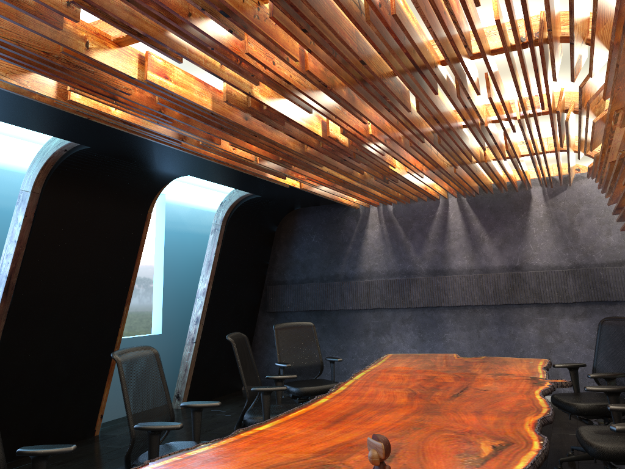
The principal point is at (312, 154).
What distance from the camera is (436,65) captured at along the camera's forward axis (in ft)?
12.0

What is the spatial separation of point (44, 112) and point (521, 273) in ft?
21.6

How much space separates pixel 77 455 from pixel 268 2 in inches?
211

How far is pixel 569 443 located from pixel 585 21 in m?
4.34

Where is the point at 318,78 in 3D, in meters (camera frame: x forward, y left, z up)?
(3.55, -0.04, 0.50)

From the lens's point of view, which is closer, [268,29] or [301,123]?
[268,29]

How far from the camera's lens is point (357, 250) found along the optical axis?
8.97 m

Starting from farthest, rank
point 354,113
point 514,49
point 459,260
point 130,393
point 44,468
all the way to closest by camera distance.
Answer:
point 459,260
point 354,113
point 514,49
point 130,393
point 44,468

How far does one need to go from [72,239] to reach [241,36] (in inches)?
157

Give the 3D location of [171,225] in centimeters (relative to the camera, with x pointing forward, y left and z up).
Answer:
(901, 237, -120)

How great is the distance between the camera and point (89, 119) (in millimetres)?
4528

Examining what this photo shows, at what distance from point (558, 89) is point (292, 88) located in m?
3.43

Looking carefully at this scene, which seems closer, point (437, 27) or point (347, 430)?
point (347, 430)

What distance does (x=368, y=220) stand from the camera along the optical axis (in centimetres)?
900

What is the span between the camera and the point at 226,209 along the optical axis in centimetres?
830

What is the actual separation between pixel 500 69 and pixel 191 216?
619 cm

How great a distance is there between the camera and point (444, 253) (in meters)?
8.35

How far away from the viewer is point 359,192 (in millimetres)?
7600

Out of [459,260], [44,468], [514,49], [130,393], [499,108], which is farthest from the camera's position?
[459,260]

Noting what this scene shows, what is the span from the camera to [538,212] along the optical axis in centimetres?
789

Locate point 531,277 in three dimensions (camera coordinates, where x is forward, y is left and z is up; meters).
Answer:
(7.72, -3.16, -1.78)

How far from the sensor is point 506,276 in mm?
7872

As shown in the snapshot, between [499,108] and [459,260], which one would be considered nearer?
[499,108]
